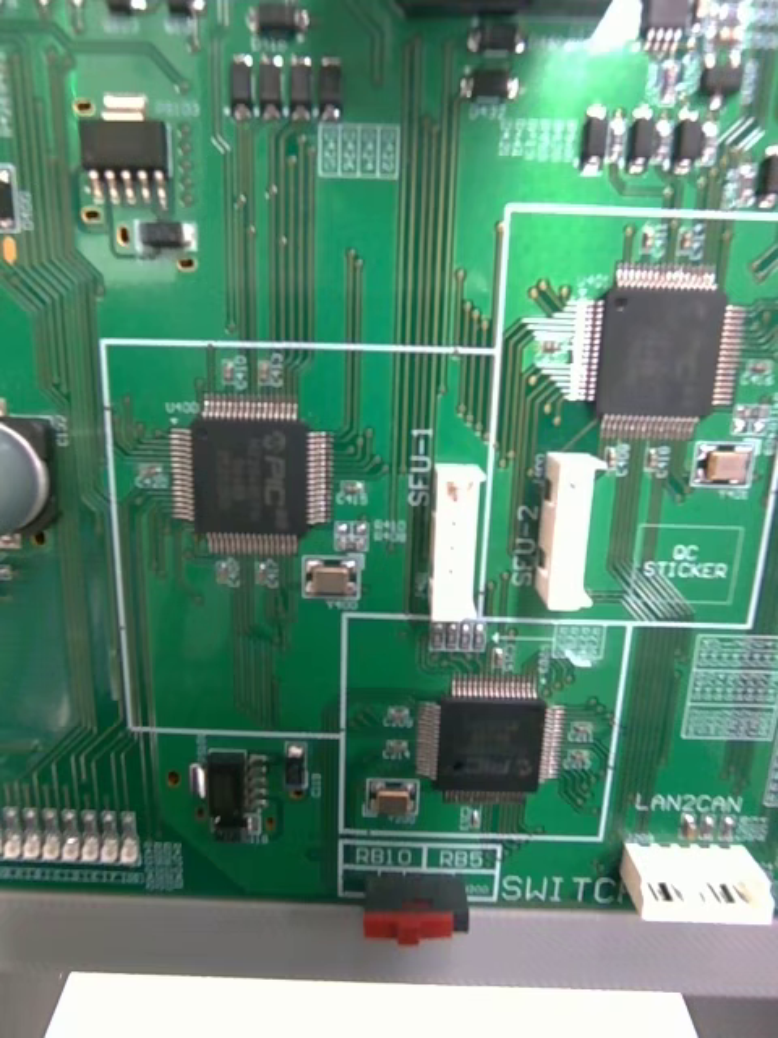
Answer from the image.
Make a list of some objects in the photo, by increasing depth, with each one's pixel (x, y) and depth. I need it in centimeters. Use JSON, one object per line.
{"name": "black square microchip", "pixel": [133, 148], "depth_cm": 4.8}
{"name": "white plastic connector", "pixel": [568, 506], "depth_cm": 5.2}
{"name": "black square microchip", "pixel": [660, 352], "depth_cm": 5.2}
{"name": "white plastic connector", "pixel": [456, 516], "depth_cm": 5.2}
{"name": "green circuit board", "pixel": [389, 394], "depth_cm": 5.3}
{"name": "black square microchip", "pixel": [250, 477], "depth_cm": 5.5}
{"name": "black square microchip", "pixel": [485, 745], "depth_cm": 6.0}
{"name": "red slide switch", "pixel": [410, 909], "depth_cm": 6.0}
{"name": "white plastic connector", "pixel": [665, 883], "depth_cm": 6.1}
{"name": "black square microchip", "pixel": [224, 769], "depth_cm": 6.1}

